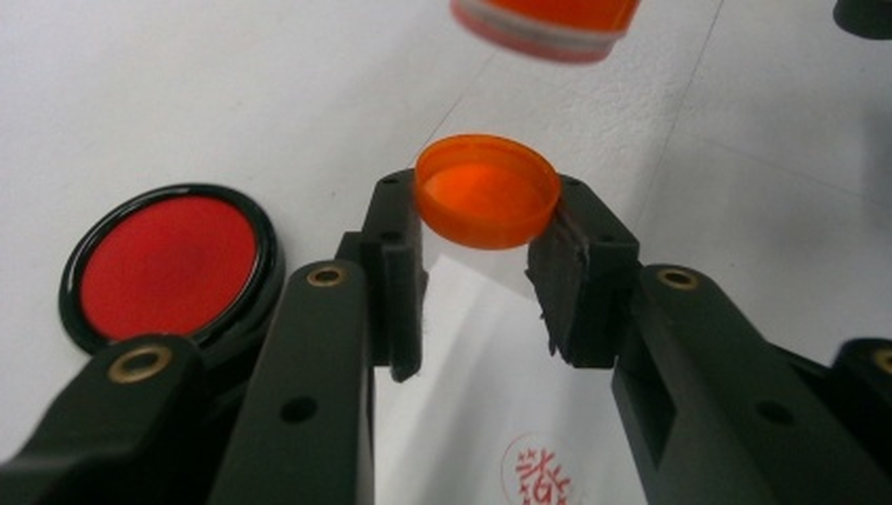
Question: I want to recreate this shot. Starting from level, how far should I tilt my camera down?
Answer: 59 deg

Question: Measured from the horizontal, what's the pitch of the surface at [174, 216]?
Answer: 1 deg

